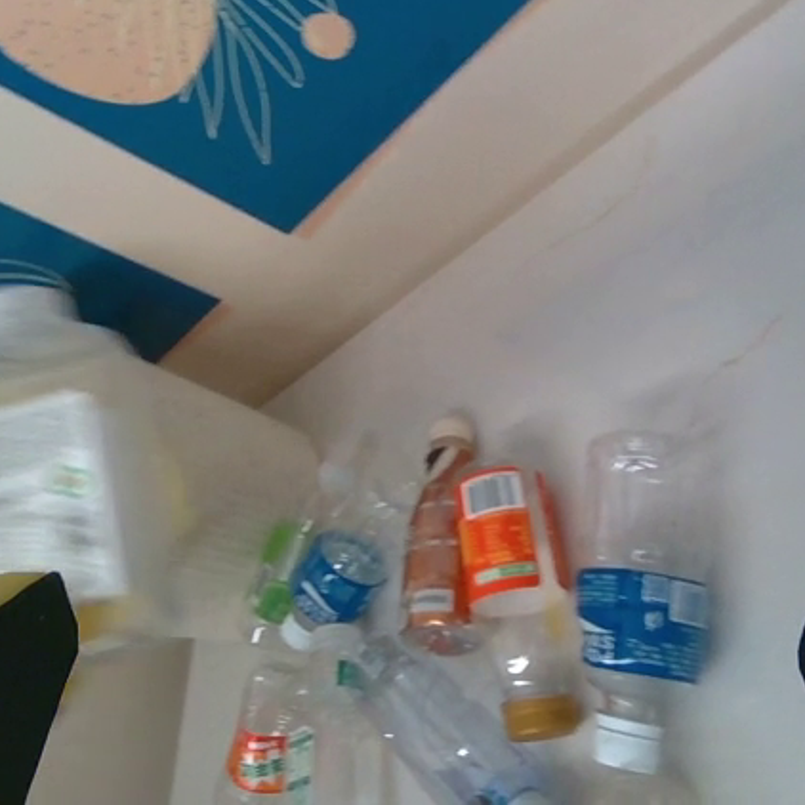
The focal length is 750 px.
**I need the width of the white cap @ (628, 746). (Unit: mm)**
30 mm

**the depth at the white cap @ (628, 746) in mm?**
344 mm

